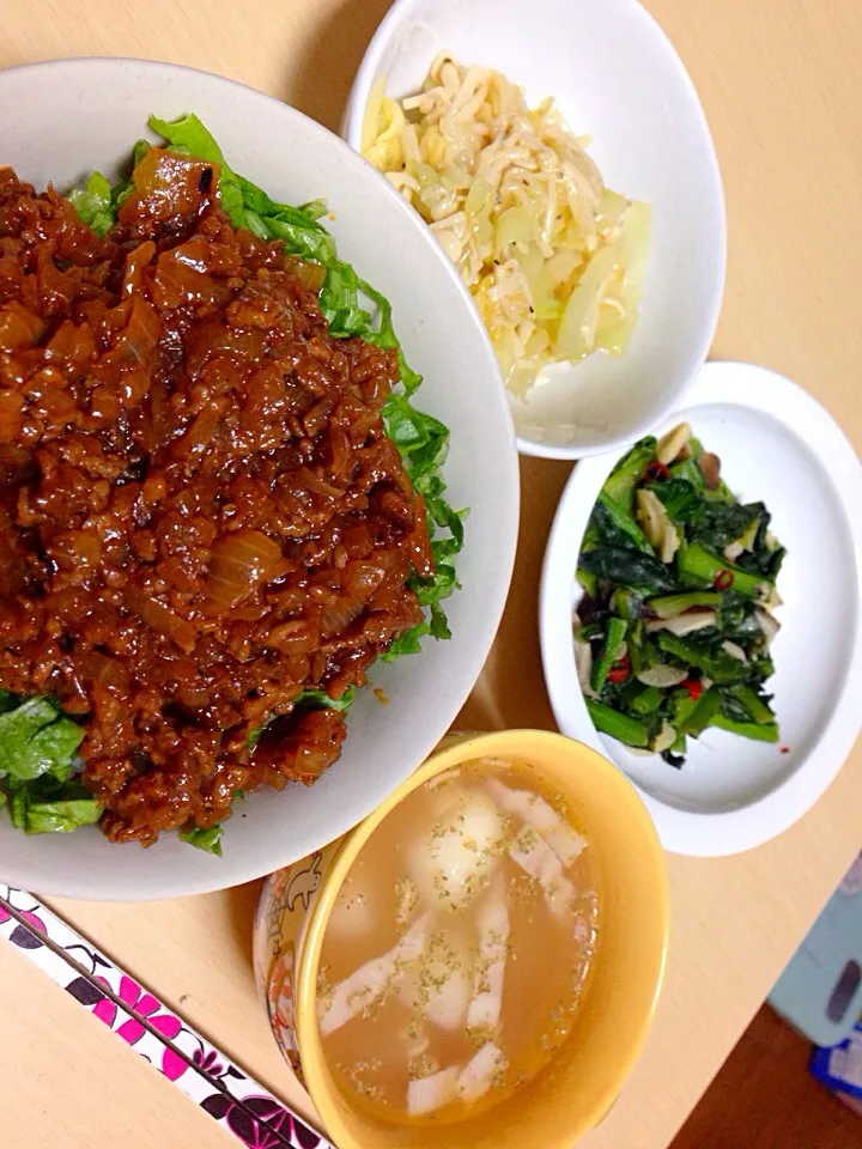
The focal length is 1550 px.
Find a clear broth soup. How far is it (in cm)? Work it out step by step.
Position in the image: (457, 944)
Edge pixels: (393, 1120), (526, 765)
Size in pixels = √((526 − 393)² + (1120 − 765)²) = 379 px
Actual size ≈ 10.1 cm
Distance from the camera = focal length × actual size ÷ size in pixels = 1550 × 10.1 ÷ 379 = 41.3 cm
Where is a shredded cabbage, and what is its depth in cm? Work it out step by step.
Position in the image: (515, 214)
Edge pixels: (383, 80), (618, 353)
Size in pixels = √((618 − 383)² + (353 − 80)²) = 360 px
Actual size ≈ 9.5 cm
Distance from the camera = focal length × actual size ÷ size in pixels = 1550 × 9.5 ÷ 360 = 40.9 cm
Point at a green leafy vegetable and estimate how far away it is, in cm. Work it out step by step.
Position in the image: (678, 607)
Edge pixels: (666, 437), (683, 763)
Size in pixels = √((683 − 666)² + (763 − 437)²) = 326 px
Actual size ≈ 9.7 cm
Distance from the camera = focal length × actual size ÷ size in pixels = 1550 × 9.7 ÷ 326 = 46.1 cm
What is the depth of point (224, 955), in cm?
39.4
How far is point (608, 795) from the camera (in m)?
0.396
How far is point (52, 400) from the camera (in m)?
0.301
